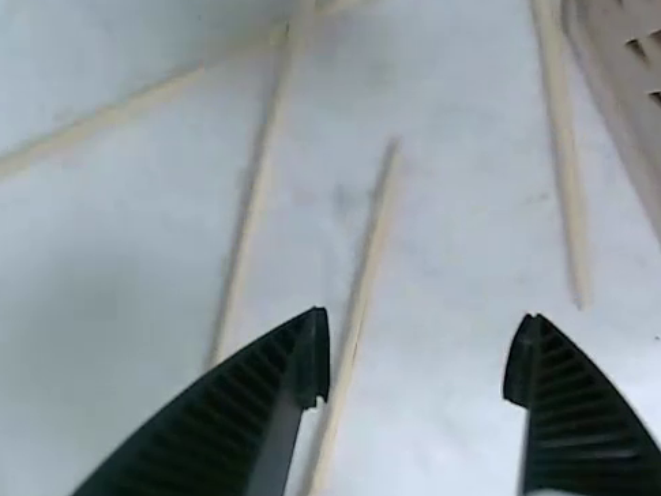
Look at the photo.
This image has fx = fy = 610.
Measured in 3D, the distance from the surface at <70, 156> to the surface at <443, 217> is 12.9 cm.
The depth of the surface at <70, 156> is 21.6 cm.
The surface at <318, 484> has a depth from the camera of 22.6 cm.
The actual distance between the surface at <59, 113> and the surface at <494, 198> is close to 15.0 cm.
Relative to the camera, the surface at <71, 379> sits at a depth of 22.7 cm.
